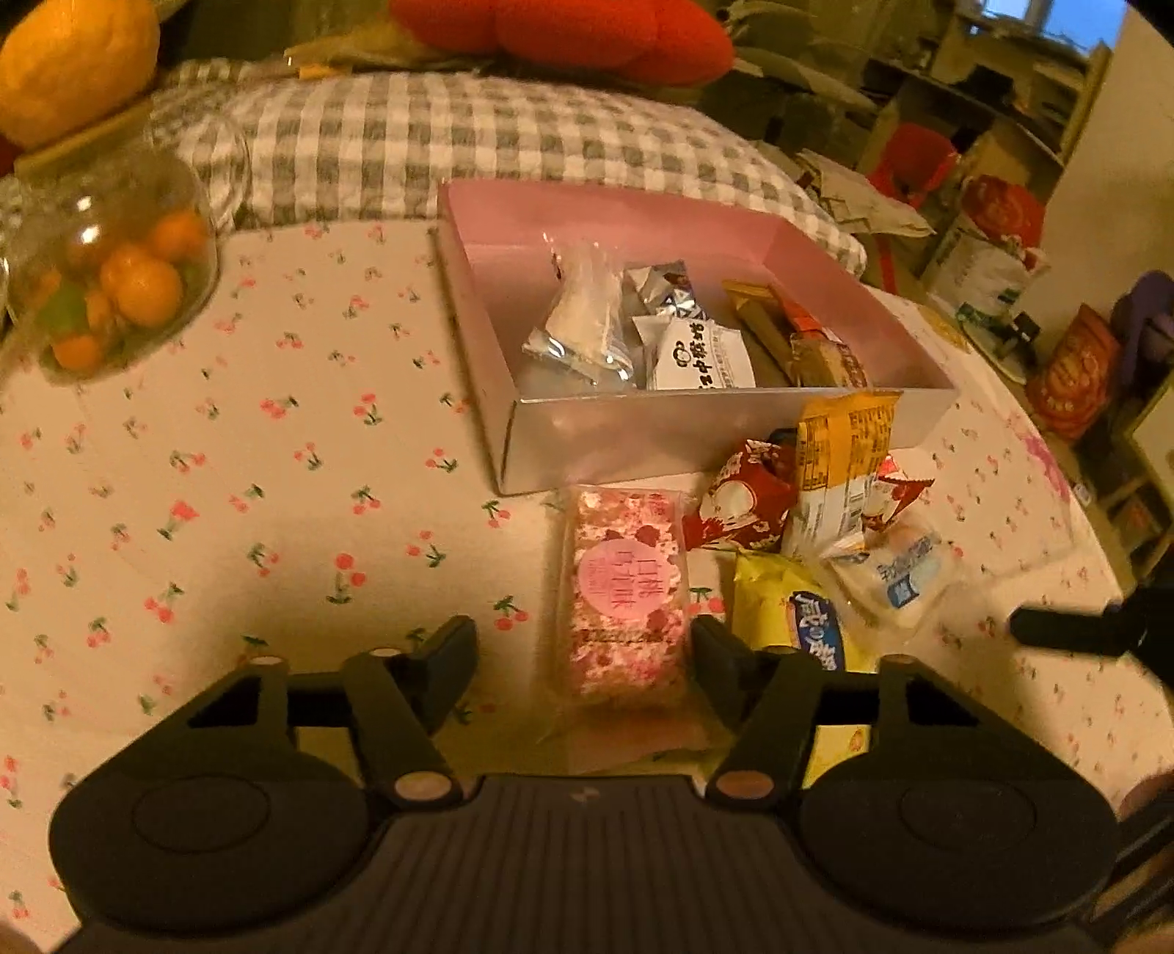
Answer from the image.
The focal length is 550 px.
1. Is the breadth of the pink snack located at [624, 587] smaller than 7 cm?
yes
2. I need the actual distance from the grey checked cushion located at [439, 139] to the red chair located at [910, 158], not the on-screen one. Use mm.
I'd say 1432 mm.
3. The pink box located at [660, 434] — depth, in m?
Estimated at 0.199 m.
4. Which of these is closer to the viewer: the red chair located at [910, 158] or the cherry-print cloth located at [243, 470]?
The cherry-print cloth sits closer.
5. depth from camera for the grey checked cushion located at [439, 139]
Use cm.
That's 30.5 cm.
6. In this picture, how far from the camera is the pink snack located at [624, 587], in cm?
I'd say 16.0 cm.
